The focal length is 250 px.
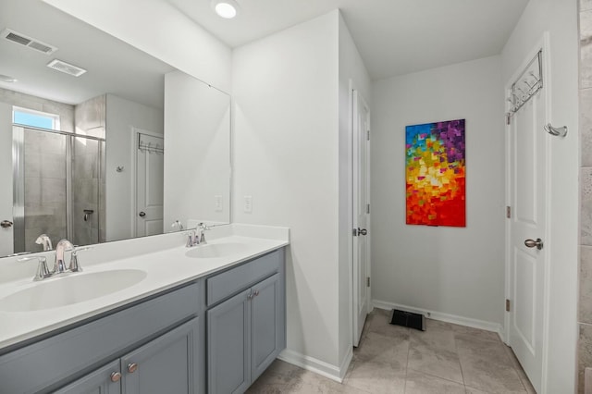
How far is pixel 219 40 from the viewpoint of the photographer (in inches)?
78.6

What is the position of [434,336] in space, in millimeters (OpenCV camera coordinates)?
(1210, 1218, 2193)

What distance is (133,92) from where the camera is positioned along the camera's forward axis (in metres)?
1.52

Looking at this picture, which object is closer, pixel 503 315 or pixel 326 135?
pixel 326 135

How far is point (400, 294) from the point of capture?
266 cm

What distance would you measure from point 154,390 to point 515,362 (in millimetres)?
2385

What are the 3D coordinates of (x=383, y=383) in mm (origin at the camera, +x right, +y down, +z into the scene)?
(574, 1224, 1646)

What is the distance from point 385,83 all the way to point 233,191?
2007mm

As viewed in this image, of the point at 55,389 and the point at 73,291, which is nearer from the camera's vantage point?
the point at 55,389

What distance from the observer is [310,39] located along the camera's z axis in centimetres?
176

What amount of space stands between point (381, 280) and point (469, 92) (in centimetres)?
206

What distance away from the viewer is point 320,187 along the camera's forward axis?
5.65 feet

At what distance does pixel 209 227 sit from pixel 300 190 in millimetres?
758

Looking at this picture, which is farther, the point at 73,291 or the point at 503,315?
the point at 503,315

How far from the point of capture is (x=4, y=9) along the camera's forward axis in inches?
40.7

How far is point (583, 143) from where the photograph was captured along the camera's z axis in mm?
1160

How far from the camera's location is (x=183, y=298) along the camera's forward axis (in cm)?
111

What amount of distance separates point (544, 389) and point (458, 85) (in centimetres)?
237

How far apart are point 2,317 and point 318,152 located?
157 centimetres

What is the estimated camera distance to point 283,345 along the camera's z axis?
5.95ft

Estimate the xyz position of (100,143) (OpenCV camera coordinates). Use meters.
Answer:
(-1.06, -0.29, 1.36)

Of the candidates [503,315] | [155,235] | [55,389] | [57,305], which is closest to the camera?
[55,389]

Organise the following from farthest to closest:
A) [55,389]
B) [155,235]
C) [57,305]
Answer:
[155,235] → [57,305] → [55,389]
